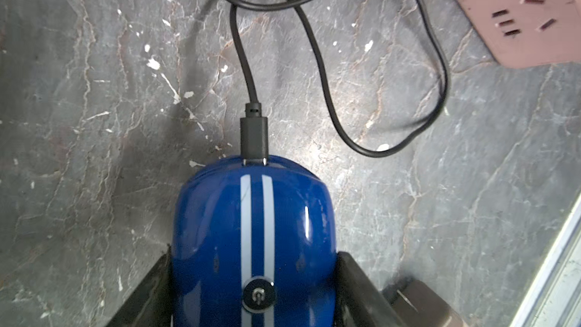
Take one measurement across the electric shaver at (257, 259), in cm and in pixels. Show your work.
True size: about 5.0 cm
Edge pixels: (172, 261), (336, 259)
Size in pixels = sqrt((336 - 172)^2 + (261 - 259)^2) = 164 px
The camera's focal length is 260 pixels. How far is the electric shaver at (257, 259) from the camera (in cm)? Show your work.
Distance from the camera = focal length * true size / size in pixels = 260 * 5.0 / 164 = 7.9 cm
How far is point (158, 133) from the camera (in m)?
0.12
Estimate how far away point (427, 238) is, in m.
0.16
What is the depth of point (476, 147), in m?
0.16
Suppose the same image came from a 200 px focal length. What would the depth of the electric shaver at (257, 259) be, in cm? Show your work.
Distance from the camera = focal length * true size / size in pixels = 200 * 5.0 / 164 = 6.1 cm
